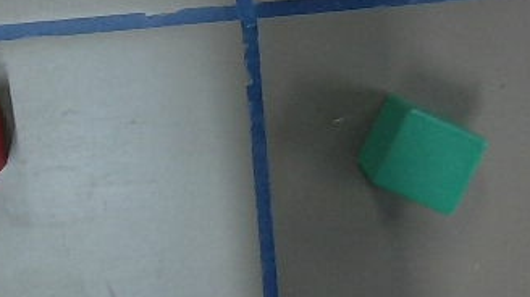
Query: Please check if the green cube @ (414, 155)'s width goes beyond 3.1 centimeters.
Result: yes
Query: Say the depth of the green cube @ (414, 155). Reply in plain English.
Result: The range from the camera to the green cube @ (414, 155) is 43.0 centimeters.
